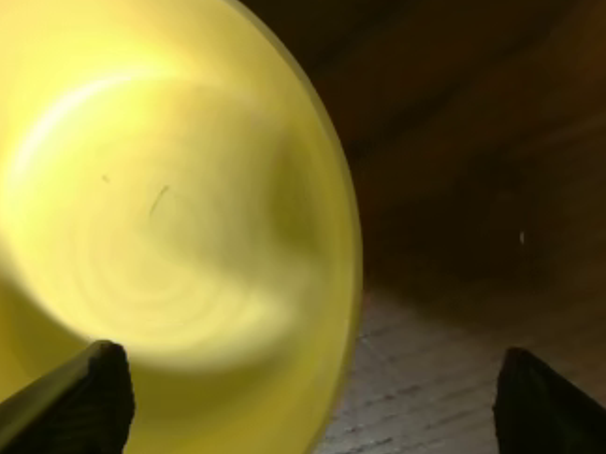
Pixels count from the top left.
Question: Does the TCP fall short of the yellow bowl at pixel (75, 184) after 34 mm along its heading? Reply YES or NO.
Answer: YES

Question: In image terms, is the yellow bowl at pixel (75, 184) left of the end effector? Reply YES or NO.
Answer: YES

